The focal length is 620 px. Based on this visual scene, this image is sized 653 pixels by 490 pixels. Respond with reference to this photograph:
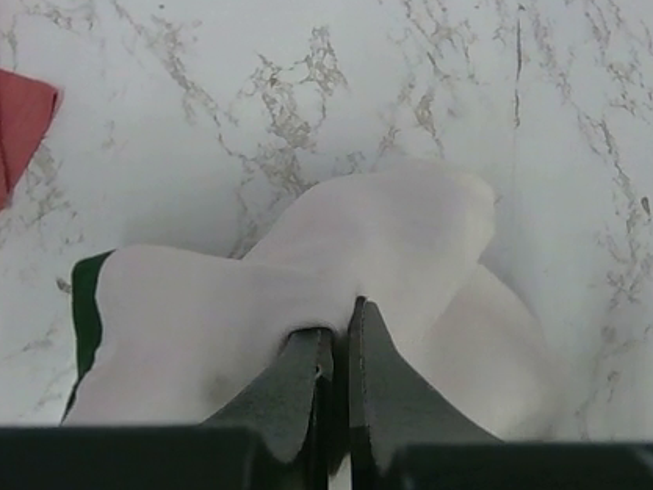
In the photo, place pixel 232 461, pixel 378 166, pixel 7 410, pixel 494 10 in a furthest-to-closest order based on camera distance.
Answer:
pixel 494 10, pixel 378 166, pixel 7 410, pixel 232 461

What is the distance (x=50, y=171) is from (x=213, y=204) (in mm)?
103

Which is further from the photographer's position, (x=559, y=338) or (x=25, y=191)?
(x=559, y=338)

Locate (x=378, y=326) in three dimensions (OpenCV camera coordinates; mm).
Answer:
(11, 17, 125)

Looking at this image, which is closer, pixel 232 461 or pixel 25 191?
pixel 232 461

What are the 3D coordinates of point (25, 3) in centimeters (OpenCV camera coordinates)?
(-19.6, -15.8, 40.5)

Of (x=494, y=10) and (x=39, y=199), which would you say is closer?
(x=39, y=199)

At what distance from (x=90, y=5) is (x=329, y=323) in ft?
1.22

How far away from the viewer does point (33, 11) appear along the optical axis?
0.41m

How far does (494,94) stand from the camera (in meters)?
0.46

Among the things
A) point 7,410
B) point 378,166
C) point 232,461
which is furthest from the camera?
point 378,166

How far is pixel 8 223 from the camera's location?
38.5cm

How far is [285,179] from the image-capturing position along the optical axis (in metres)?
0.42

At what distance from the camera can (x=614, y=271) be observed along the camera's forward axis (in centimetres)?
45.2

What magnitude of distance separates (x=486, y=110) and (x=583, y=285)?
148 mm

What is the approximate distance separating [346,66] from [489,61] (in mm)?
111

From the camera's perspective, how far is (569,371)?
1.427 ft

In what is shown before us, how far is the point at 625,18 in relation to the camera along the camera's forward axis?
0.48 meters

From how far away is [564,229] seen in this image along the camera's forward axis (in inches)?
17.69

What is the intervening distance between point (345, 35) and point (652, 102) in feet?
0.83

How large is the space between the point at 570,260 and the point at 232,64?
11.06 inches

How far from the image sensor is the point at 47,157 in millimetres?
394

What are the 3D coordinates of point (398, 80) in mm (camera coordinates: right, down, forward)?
(52, -119, 443)
